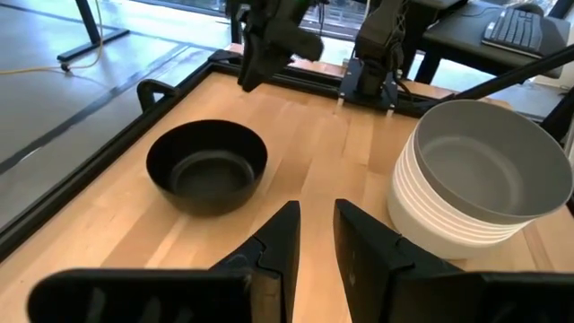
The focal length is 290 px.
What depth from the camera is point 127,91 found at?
2.17 meters

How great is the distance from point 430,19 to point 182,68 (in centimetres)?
217.4

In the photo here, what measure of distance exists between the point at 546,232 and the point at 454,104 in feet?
0.84

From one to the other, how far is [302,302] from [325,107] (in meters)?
0.41

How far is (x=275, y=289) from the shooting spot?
0.05 metres

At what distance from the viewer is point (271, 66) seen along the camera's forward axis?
1.246ft

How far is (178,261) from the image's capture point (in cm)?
33.7

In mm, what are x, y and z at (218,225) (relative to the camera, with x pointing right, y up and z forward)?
(-93, -80, 379)

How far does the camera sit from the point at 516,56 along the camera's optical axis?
29.64 inches

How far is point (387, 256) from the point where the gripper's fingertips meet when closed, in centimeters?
4.7

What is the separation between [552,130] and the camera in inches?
21.80

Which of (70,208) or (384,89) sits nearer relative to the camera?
(70,208)

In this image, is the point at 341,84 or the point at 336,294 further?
the point at 341,84

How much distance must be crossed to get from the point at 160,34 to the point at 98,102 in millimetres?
1306

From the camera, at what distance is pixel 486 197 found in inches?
14.22

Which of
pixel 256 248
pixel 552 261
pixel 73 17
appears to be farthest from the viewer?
pixel 73 17

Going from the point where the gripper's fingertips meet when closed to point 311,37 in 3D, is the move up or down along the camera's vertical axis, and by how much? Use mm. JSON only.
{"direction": "up", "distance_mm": 160}

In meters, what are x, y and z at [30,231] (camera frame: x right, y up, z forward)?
(-0.306, -0.079, 0.340)

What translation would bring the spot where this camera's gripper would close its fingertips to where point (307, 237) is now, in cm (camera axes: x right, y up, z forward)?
(1.3, -7.6, 27.1)

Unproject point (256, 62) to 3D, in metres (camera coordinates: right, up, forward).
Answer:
(-0.042, 0.132, 0.375)

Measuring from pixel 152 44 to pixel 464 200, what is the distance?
3146mm

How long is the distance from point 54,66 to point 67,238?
267.5 centimetres

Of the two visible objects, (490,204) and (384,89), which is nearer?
(490,204)

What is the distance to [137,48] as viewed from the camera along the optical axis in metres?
2.69

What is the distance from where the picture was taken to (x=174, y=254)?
34.3 cm

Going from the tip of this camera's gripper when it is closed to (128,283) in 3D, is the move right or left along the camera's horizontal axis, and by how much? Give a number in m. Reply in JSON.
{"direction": "left", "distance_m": 0.029}

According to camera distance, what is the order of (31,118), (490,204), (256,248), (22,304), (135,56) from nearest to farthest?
(256,248), (22,304), (490,204), (31,118), (135,56)
